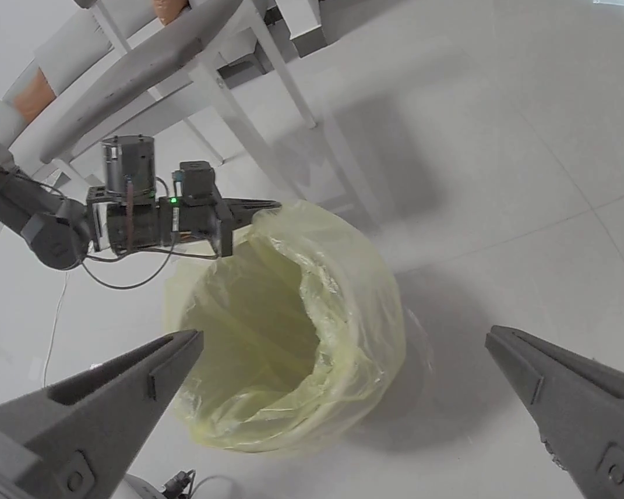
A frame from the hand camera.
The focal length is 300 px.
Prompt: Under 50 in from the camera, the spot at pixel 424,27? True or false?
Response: True

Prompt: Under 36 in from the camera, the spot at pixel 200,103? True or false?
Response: True

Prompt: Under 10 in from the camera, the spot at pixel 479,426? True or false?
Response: False

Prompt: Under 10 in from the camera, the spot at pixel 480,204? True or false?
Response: False

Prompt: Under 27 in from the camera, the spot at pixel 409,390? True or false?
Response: True

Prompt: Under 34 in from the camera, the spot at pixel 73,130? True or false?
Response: True

